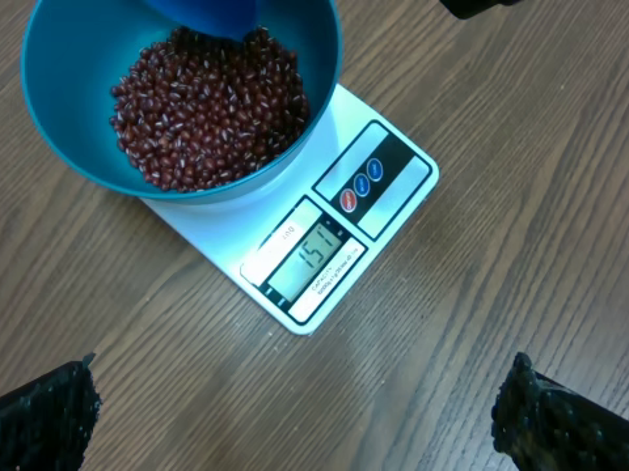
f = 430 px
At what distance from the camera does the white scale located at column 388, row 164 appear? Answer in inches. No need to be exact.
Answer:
12
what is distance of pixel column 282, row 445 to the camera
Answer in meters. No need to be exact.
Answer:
0.27
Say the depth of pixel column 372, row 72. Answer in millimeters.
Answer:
330
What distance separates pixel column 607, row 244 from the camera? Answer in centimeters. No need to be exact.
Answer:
30
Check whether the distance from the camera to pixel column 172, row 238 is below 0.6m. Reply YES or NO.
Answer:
YES
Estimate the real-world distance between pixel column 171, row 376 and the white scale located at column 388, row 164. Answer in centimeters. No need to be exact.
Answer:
20
